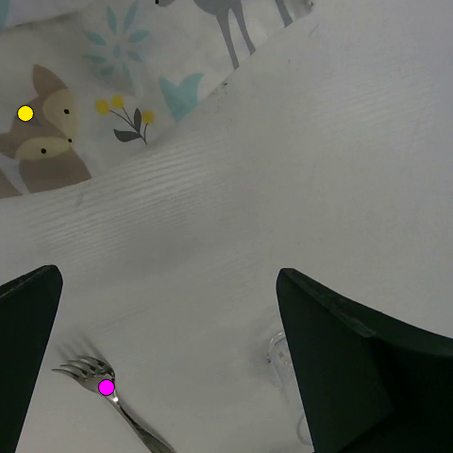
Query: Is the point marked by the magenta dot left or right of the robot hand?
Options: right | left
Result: left
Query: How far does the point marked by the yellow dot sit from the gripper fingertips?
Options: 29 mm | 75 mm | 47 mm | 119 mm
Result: 119 mm
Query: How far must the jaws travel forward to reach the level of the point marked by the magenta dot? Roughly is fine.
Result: 8 mm
